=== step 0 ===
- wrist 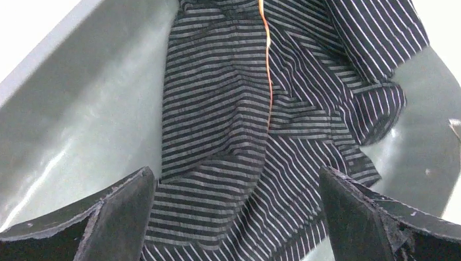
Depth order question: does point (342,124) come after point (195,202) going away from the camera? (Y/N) Y
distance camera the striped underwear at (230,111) The camera is 201 millimetres from the striped underwear at (230,111).
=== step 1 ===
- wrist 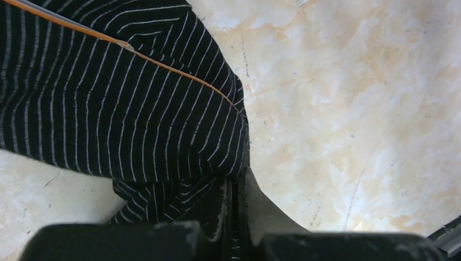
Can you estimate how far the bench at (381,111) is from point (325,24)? Best guess: 91 millimetres.
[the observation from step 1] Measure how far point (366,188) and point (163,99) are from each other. I'd say 195 millimetres.
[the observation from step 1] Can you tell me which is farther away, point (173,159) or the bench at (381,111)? The farther one is the bench at (381,111).
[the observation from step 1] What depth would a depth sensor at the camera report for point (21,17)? 132 millimetres or so.
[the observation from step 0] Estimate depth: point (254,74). Looks like 215 millimetres.
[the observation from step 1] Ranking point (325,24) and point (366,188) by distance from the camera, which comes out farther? That would be point (366,188).
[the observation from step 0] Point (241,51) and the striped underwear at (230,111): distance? Just about 51 millimetres.
